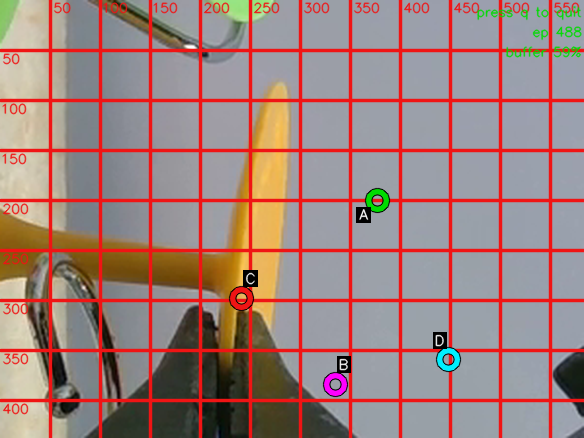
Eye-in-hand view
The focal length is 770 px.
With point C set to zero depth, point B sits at 630 mm.
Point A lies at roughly 759 mm from the camera.
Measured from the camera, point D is 740 mm away.
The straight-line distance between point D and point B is 113 mm.
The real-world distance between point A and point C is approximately 630 mm.
